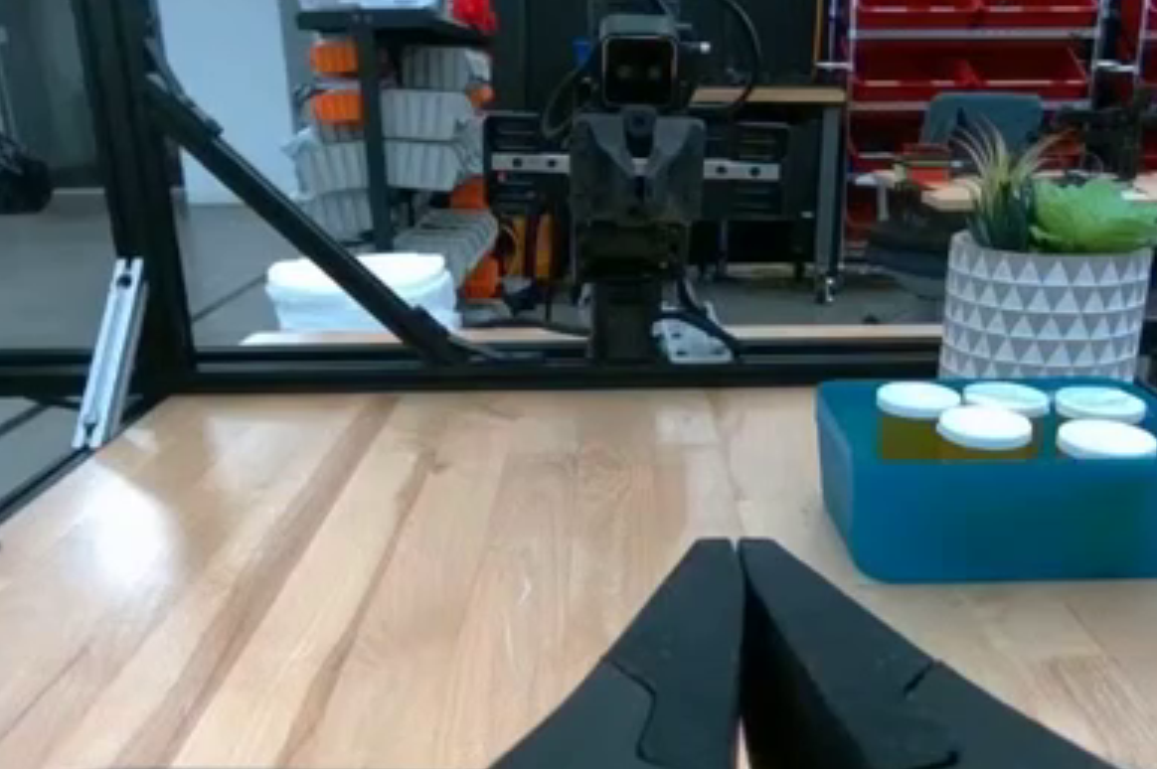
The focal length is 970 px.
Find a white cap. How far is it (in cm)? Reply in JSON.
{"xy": [973, 424], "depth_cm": 48.5}
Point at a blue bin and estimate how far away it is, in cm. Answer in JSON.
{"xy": [1054, 520], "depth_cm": 45.3}
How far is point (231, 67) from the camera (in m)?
4.336
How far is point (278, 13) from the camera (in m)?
4.293
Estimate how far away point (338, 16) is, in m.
2.568
